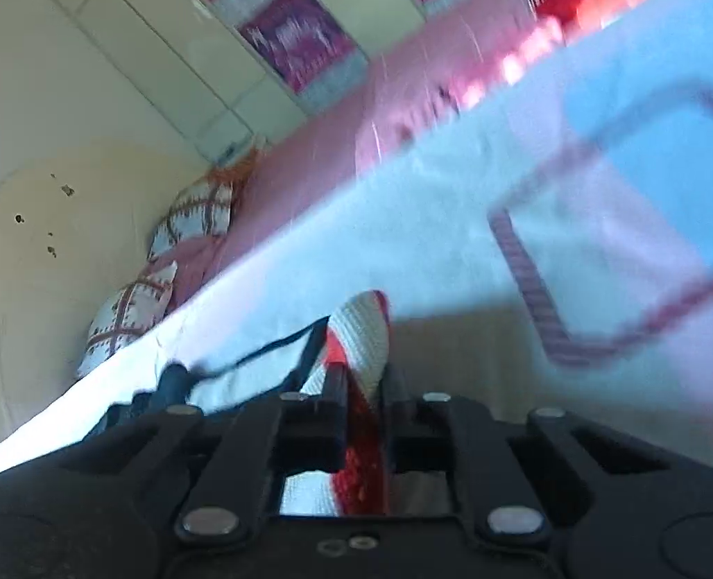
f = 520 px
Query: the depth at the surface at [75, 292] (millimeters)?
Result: Around 1571 millimeters
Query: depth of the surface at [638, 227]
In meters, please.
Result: Around 0.151 meters
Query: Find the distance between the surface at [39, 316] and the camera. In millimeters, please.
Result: Around 1417 millimeters
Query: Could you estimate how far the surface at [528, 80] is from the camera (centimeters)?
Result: Around 27.1 centimeters
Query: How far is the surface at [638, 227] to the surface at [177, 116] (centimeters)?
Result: Around 272.1 centimeters
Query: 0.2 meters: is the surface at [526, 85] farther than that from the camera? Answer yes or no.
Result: Yes
